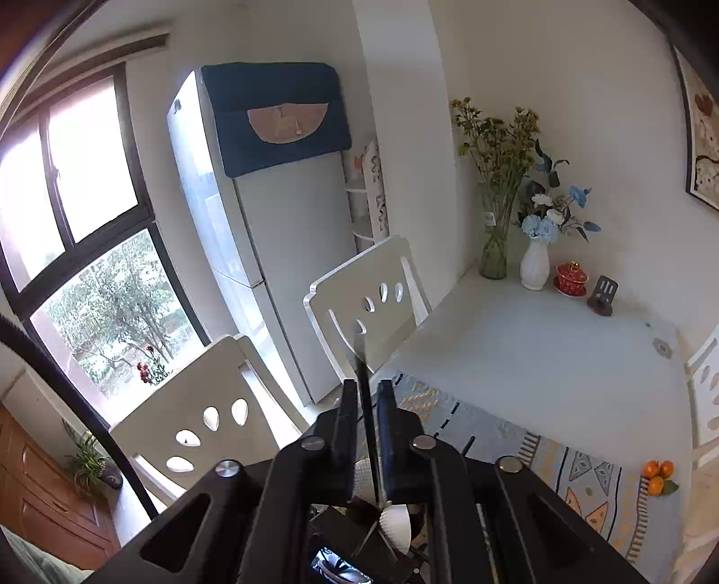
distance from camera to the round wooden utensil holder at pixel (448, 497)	round wooden utensil holder not found
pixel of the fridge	(269, 225)
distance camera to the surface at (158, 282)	1.270 m
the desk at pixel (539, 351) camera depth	0.521 m
